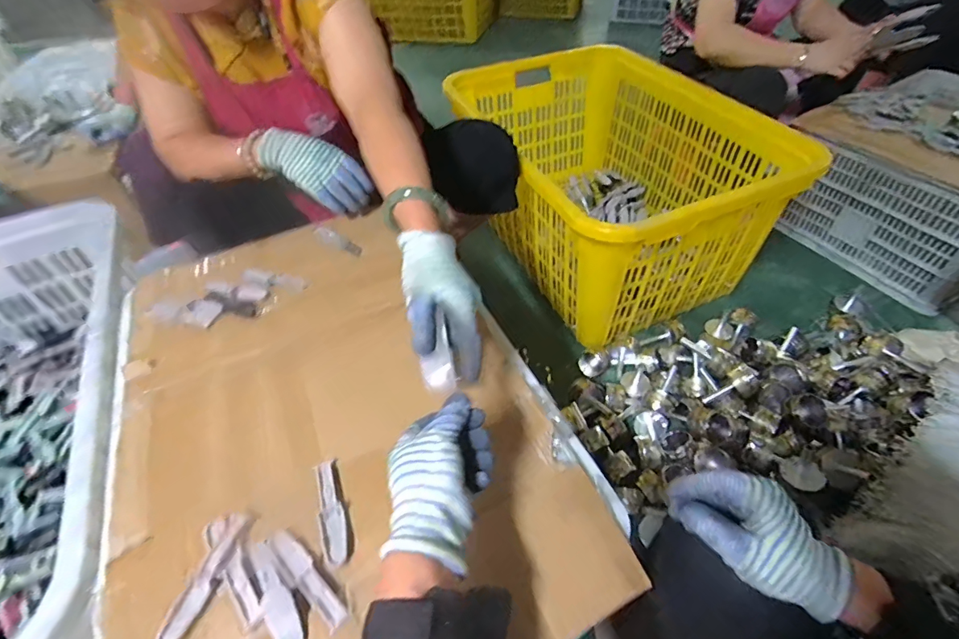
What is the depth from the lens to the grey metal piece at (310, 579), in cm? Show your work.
Edges: (276, 532), (342, 624)
Real size across the view: about 9.9 cm
Size in pixels = sqrt((342 - 276)^2 + (624 - 532)^2) = 113 px
Focal length: about 450 px
Depth = focal length * real size / size in pixels = 450 * 9.9 / 113 = 39.4 cm
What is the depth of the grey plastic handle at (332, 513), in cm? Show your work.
Edges: (324, 461), (341, 566)
Real size across the view: about 10.2 cm
Size in pixels = sqrt((341 - 324)^2 + (566 - 461)^2) = 106 px
Depth = focal length * real size / size in pixels = 450 * 10.2 / 106 = 43.3 cm
